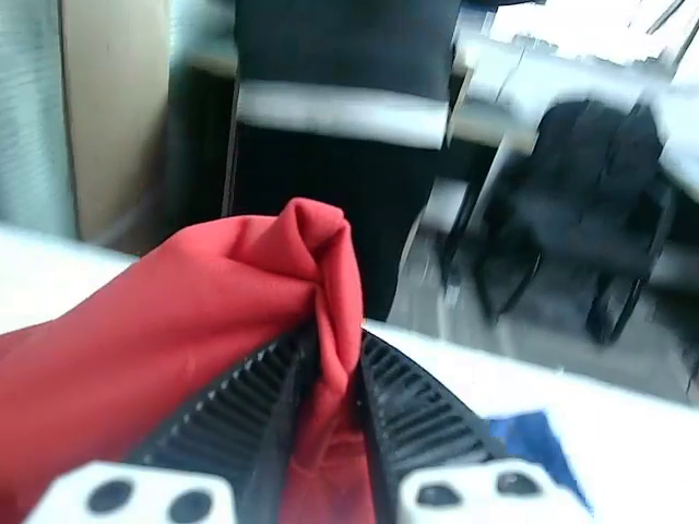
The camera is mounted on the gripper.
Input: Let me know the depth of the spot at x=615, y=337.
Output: Roughly 195.5 cm
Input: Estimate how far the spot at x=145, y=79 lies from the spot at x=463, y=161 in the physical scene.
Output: Roughly 122.4 cm
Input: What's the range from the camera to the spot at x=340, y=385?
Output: Roughly 12.1 cm
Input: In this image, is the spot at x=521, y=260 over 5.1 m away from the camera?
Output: No
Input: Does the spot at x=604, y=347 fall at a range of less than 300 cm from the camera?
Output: Yes
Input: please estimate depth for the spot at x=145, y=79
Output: Roughly 152.2 cm
